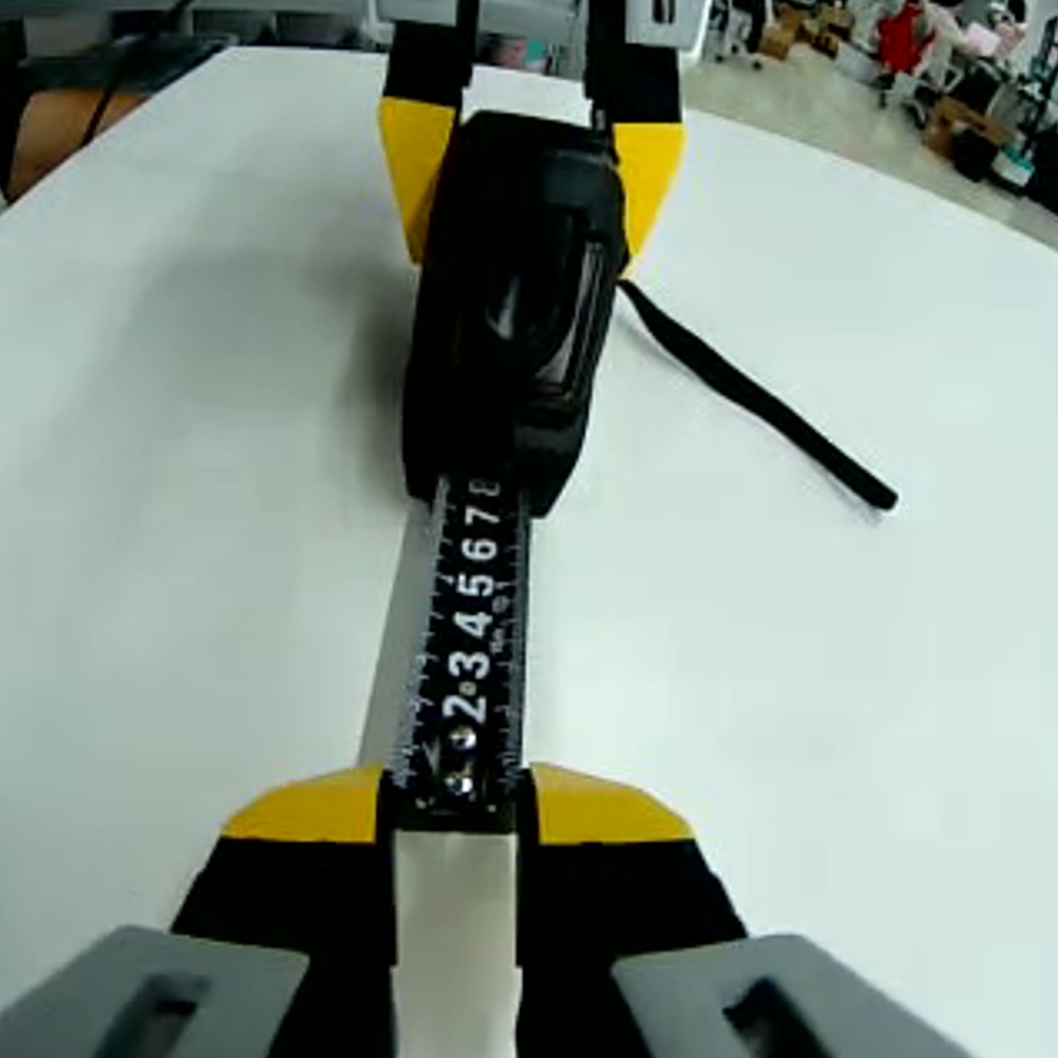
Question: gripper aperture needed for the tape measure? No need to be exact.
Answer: 0.02 meters

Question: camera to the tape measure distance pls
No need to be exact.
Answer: 0.12 meters

